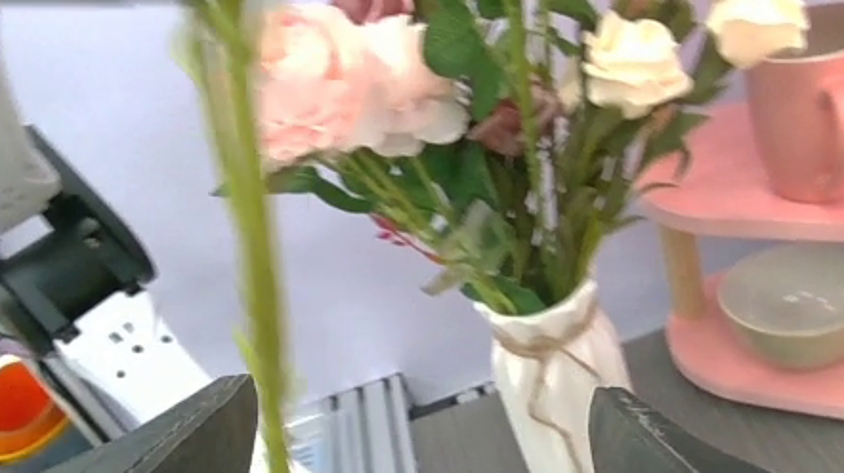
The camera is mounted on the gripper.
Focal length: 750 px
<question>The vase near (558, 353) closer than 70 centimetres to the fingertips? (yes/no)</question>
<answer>Yes.</answer>
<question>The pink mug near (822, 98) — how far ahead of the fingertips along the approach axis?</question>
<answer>278 millimetres.</answer>
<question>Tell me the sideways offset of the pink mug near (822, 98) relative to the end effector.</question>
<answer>Right 219 millimetres.</answer>
